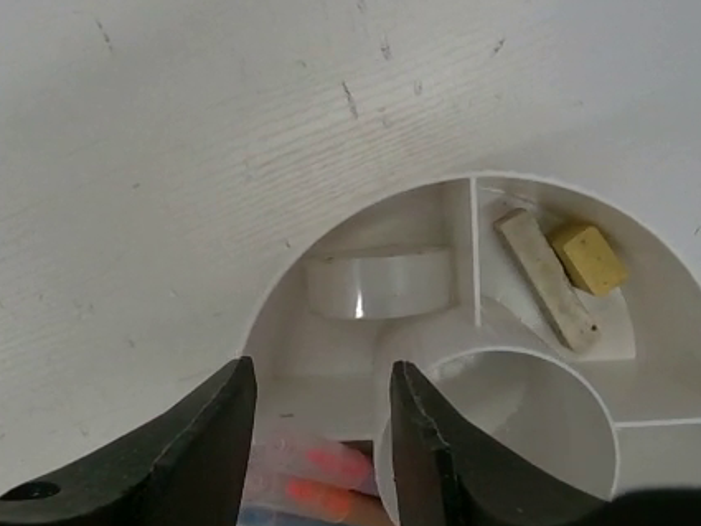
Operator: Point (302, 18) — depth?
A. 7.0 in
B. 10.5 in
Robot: B
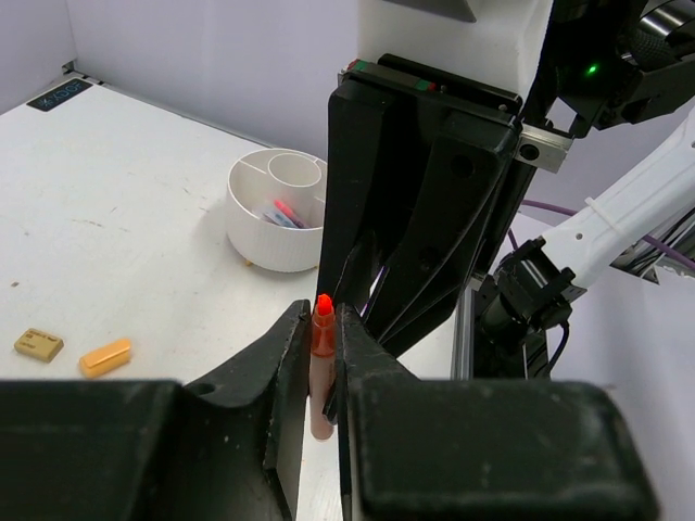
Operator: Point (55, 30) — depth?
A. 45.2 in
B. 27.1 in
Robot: B
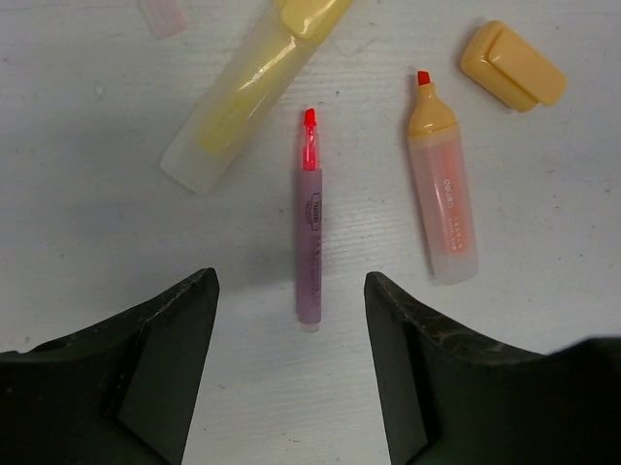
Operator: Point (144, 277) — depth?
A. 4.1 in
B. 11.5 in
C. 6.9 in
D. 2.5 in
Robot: C
